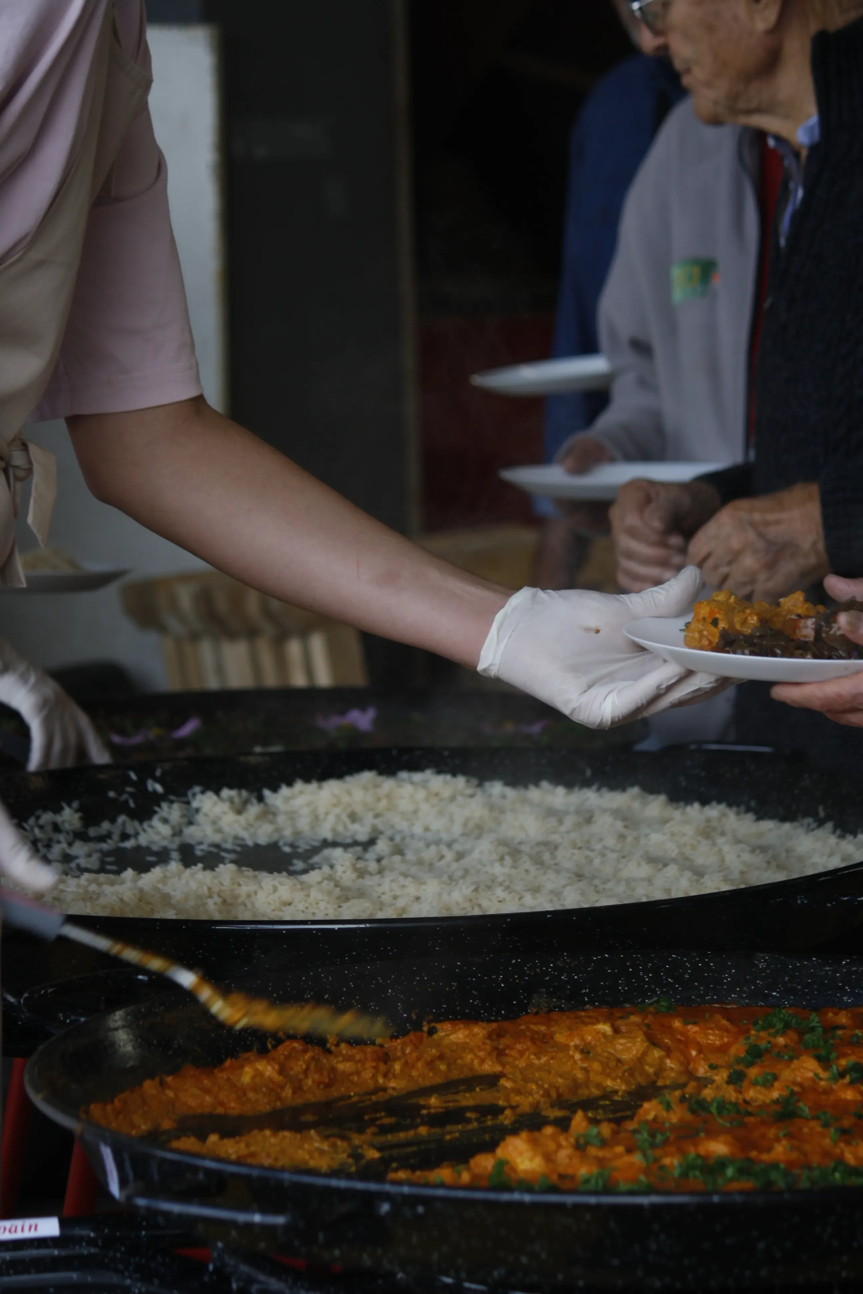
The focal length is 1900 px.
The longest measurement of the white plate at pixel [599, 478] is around 0.21 m.
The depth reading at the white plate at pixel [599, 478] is 1.87 m.
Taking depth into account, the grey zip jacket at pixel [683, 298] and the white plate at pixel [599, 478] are 0.28 m apart.
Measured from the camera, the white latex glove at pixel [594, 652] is 1.39 m away.
